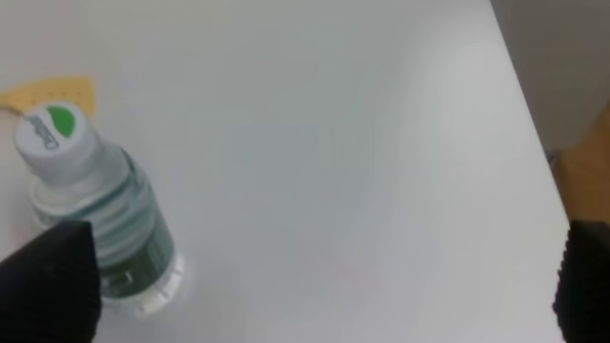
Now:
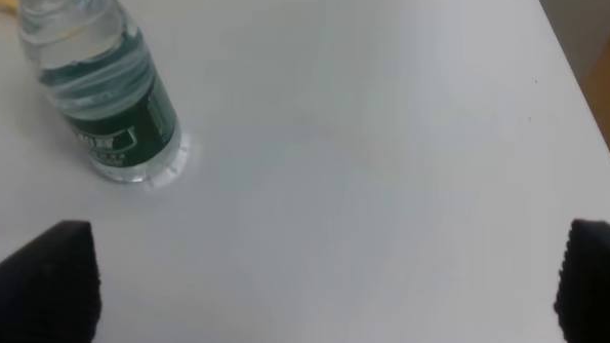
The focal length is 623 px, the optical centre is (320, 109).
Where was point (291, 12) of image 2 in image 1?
[295, 129]
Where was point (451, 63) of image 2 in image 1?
[447, 199]
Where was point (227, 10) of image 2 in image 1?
[231, 120]
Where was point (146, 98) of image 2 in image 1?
[146, 244]
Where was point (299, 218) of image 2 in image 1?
out of view
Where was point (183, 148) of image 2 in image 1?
[176, 271]
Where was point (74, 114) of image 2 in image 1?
hidden
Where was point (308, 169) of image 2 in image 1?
[298, 306]
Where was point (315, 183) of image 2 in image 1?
[304, 322]
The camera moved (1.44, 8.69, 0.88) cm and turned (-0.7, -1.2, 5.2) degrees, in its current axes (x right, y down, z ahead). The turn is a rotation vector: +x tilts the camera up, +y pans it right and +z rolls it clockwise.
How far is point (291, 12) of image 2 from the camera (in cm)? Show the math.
Match in image 1: (295, 129)
Lens distortion: small
With the camera's turn undone = (295, 129) rotated by (0.7, 1.2, -5.2) degrees = (310, 123)
Parallax in y = 123 − 12 = 111 px
Pixels from centre = 123 − 109 = 14 px
Depth = (focal length × move down − pixels from centre × move ahead) ÷ parallax = (623 × 8.69 − 14 × 0.88) ÷ 111 = (5413.87 − 12.32) ÷ 111 = 5401.55 ÷ 111 = 48.7 cm
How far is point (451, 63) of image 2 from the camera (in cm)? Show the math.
Match in image 1: (447, 199)
Lens distortion: small
With the camera's turn undone = (447, 199) rotated by (0.7, 1.2, -5.2) degrees = (468, 179)
Parallax in y = 179 − 63 = 116 px
Pixels from centre = 179 − 109 = 70 px
Depth = (focal length × move down − pixels from centre × move ahead) ÷ parallax = (623 × 8.69 − 70 × 0.88) ÷ 116 = (5413.87 − 61.6) ÷ 116 = 5352.27 ÷ 116 = 46.1 cm
